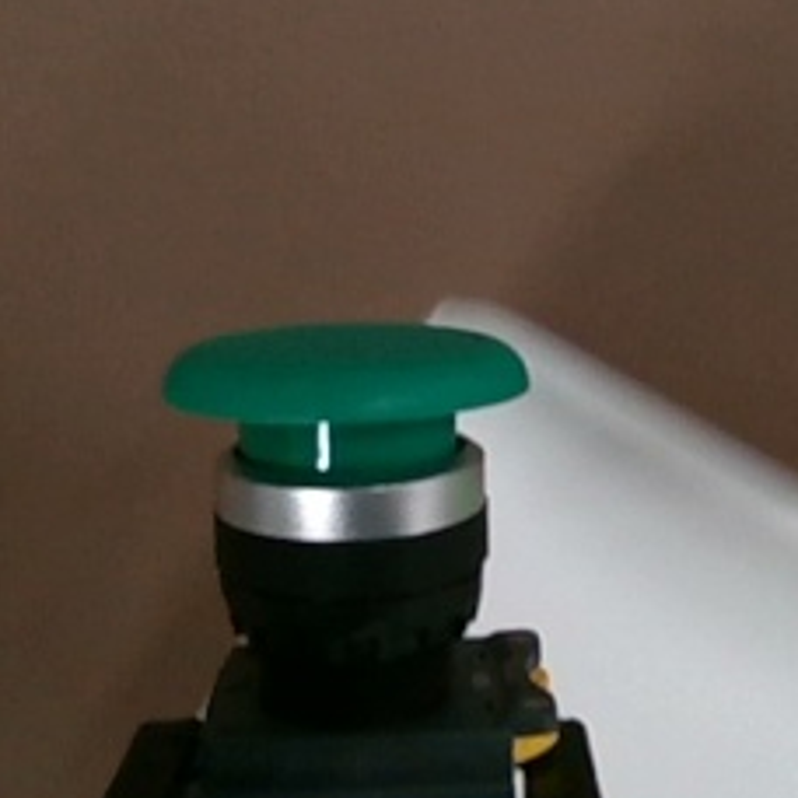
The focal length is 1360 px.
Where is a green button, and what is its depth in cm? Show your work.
Position in the image: (337, 404)
Edge pixels: (184, 411), (513, 398)
Size in pixels = √((513 - 184)² + (411 - 398)²) = 329 px
Physical size ≈ 3.4 cm
Depth = focal length · physical size / size in pixels = 1360 · 3.4 / 329 = 14.1 cm
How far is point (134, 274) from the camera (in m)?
0.344
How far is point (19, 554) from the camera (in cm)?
35.2
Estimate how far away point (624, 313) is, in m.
0.362
